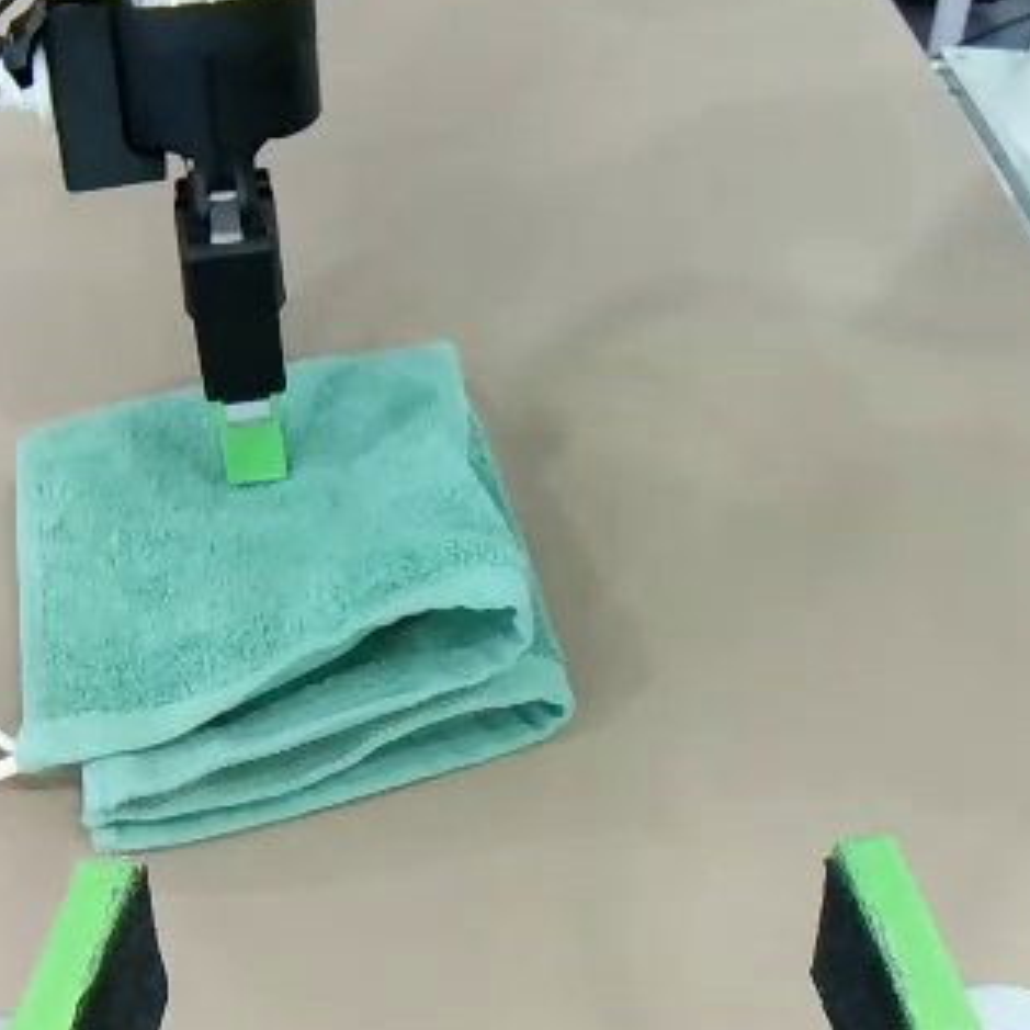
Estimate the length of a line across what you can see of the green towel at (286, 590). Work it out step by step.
True span ≈ 17.7 cm
Opposite edges: (23, 656), (518, 533)
Apparent span = √((518 - 23)² + (656 - 533)²) = 510 px
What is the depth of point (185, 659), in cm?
39.2
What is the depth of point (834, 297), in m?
0.512
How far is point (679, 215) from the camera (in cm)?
54.7
